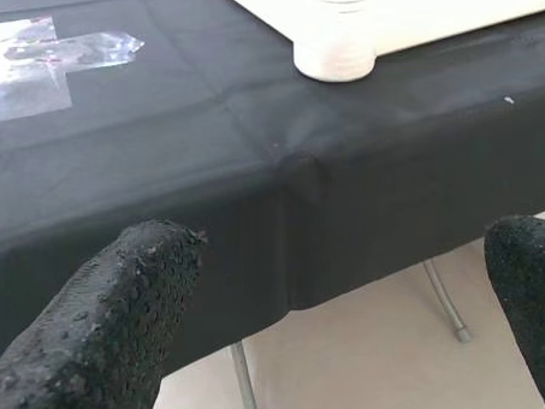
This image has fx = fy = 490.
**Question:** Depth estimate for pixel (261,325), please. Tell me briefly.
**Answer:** Along the camera's viewing axis, pixel (261,325) is 300 millimeters out.

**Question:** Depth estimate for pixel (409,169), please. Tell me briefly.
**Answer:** Along the camera's viewing axis, pixel (409,169) is 278 millimeters out.

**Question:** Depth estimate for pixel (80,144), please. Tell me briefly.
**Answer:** Along the camera's viewing axis, pixel (80,144) is 257 millimeters out.

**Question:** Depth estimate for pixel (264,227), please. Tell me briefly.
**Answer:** Along the camera's viewing axis, pixel (264,227) is 259 millimeters out.

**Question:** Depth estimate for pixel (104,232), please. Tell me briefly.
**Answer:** Along the camera's viewing axis, pixel (104,232) is 225 millimeters out.

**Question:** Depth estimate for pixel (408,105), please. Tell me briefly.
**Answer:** Along the camera's viewing axis, pixel (408,105) is 283 millimeters out.

